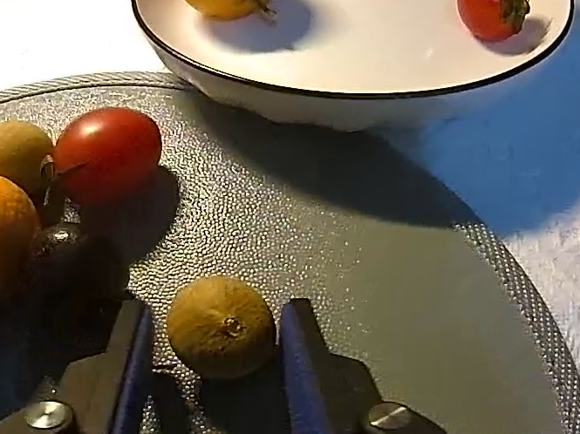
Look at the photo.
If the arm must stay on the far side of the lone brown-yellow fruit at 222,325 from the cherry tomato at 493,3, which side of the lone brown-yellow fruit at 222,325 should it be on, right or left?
left
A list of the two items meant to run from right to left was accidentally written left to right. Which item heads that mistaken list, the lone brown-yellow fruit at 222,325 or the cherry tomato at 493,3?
the lone brown-yellow fruit
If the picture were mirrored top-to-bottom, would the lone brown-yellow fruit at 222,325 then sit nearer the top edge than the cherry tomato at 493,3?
yes
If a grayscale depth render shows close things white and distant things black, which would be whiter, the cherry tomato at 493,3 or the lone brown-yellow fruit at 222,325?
the lone brown-yellow fruit
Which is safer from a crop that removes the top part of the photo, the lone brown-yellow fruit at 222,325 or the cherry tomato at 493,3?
the lone brown-yellow fruit
